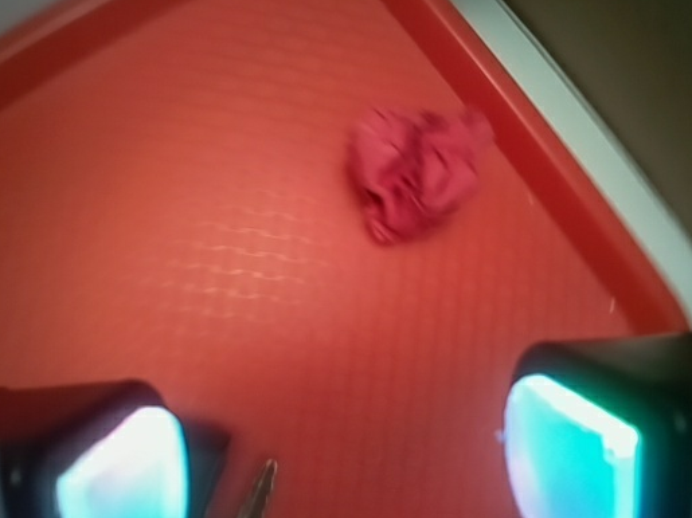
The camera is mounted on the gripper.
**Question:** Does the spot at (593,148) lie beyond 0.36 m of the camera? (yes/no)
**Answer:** no

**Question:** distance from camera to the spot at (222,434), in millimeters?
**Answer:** about 171 mm

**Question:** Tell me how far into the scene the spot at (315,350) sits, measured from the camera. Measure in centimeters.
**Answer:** about 18.0 cm

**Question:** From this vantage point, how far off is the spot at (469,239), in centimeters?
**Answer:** about 19.4 cm

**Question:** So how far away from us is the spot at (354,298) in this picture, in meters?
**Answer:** about 0.185 m

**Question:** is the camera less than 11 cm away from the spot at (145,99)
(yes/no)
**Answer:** no

